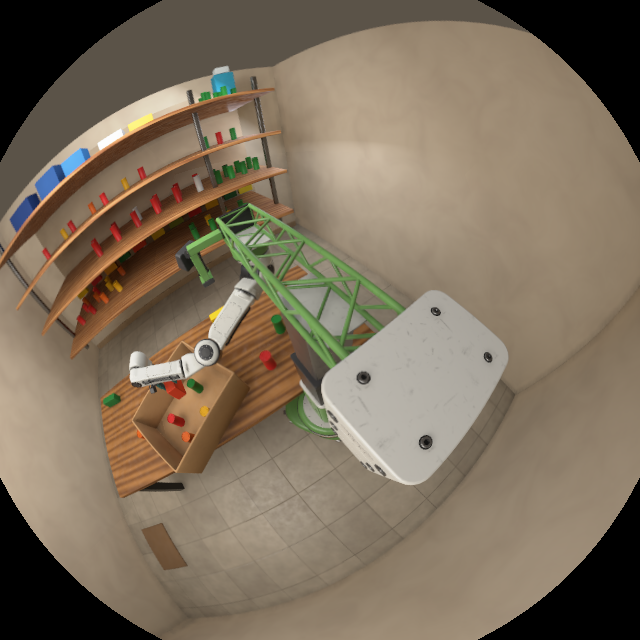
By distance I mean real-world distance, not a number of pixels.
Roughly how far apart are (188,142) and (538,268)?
3.439 metres

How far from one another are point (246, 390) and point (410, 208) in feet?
6.249

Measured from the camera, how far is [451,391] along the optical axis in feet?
0.724

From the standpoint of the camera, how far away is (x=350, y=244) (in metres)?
2.678

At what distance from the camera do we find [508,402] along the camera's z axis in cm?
144.7

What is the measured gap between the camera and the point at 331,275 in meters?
2.626

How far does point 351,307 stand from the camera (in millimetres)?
349

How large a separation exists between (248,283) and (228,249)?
275.1 centimetres

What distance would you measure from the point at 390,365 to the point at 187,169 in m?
2.818

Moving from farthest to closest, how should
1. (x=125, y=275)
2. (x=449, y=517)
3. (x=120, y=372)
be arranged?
(x=120, y=372) → (x=125, y=275) → (x=449, y=517)

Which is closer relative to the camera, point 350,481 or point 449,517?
point 449,517

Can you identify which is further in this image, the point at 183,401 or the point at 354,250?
the point at 354,250

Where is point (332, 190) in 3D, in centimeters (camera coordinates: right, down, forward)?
(15.3, -158.6, 230.1)

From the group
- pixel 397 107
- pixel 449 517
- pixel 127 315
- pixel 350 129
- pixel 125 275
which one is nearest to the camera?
pixel 449 517

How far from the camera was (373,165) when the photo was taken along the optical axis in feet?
5.306

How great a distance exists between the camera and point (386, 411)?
219 mm

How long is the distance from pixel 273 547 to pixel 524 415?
2.258m

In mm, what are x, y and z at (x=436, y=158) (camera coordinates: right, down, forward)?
(867, -1201, 1112)

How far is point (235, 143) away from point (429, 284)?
6.981 feet

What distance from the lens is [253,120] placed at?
1872mm

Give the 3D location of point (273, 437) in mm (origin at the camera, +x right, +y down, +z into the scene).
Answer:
(-383, 967, 1559)

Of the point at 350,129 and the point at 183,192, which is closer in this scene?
the point at 350,129

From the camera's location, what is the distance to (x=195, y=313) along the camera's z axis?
244.8 cm
